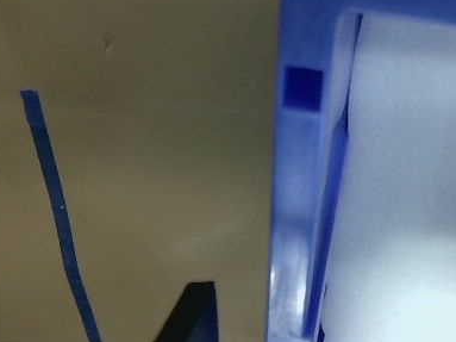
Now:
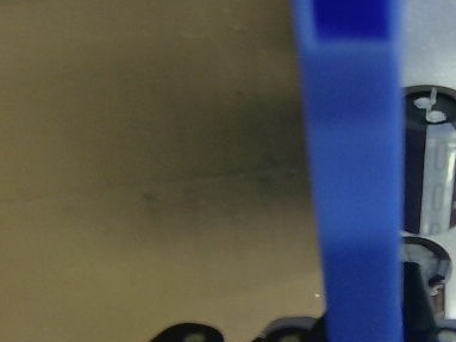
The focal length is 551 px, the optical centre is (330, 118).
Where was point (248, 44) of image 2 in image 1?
out of view
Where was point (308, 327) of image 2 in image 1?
on the gripper
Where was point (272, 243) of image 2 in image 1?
out of view
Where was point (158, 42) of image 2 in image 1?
out of view
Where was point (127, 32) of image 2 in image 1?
out of view
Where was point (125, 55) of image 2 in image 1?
out of view
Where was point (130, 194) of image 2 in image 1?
out of view
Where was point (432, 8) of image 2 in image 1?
out of view
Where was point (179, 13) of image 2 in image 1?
out of view
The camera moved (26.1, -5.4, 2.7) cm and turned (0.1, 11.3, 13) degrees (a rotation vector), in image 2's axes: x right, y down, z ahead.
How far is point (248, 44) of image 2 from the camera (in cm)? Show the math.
In image 1: out of view, so can't triangulate
Depth ~ 24.7 cm
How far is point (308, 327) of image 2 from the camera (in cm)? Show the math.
In image 1: it moves with the camera, so can't triangulate
Depth ~ 12.0 cm
